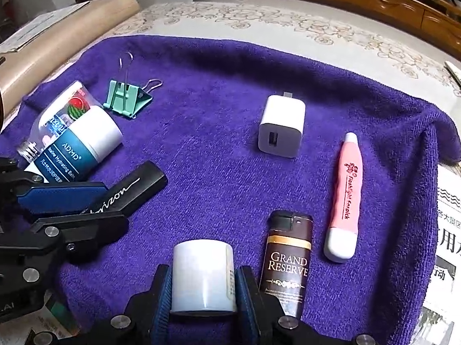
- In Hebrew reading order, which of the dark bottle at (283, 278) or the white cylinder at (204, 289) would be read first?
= the dark bottle
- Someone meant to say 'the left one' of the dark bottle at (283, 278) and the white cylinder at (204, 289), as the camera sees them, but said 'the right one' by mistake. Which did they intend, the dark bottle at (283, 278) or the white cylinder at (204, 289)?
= the white cylinder
